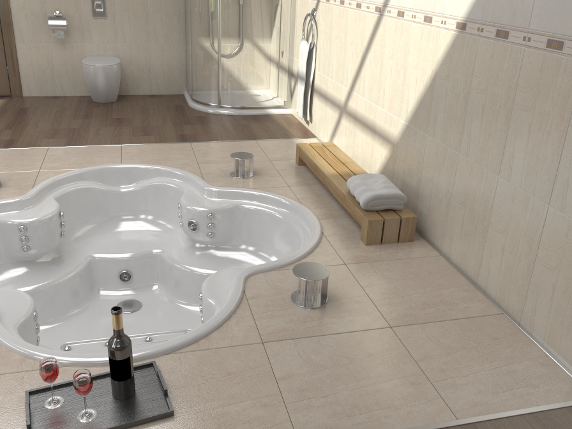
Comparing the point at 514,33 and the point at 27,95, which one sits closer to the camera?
the point at 514,33

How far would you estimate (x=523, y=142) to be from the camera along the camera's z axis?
213cm

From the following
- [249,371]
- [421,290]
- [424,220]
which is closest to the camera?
[249,371]

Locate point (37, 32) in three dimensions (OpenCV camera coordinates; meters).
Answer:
(-2.29, -1.69, 5.19)

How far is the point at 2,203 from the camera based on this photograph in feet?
9.96

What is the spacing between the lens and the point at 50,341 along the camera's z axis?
118 inches

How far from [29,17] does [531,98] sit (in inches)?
184

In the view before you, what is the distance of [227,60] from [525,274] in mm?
3469

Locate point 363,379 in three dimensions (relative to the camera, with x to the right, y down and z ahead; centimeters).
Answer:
(26, 55, 188)

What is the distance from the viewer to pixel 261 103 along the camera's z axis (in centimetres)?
511

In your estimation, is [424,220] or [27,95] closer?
[424,220]

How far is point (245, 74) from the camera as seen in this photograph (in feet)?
16.3

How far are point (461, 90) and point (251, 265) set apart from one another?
1544 mm

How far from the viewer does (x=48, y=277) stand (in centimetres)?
314

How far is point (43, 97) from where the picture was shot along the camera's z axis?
5.39m

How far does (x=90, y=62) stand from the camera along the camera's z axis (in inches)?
199

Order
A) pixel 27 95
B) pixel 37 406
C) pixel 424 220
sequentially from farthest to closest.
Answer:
pixel 27 95
pixel 424 220
pixel 37 406

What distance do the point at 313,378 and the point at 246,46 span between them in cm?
362

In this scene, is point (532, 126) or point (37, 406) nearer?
point (37, 406)

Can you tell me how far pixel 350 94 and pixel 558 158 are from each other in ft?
6.50

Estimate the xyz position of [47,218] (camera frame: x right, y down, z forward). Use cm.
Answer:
(-130, 2, 307)

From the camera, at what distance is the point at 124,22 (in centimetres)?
534

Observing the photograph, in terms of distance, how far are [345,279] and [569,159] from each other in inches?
39.8
